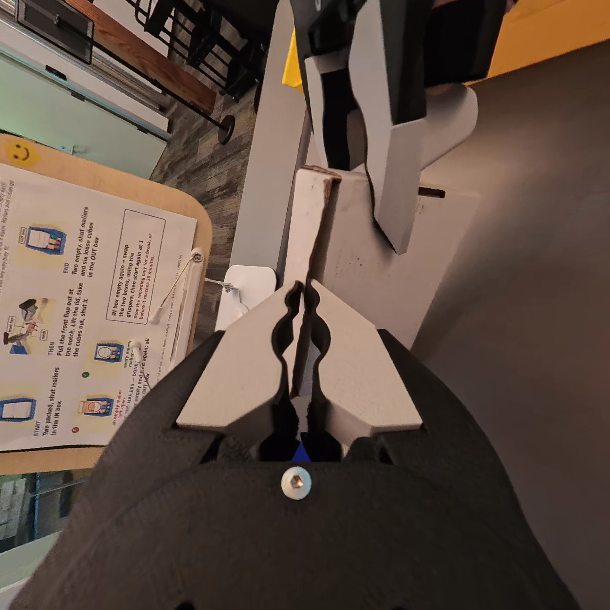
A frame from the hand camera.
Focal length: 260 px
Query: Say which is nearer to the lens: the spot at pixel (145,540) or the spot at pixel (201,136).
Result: The spot at pixel (145,540)
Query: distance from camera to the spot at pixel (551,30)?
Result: 19 cm
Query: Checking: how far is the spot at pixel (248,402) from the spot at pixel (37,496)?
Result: 410 cm
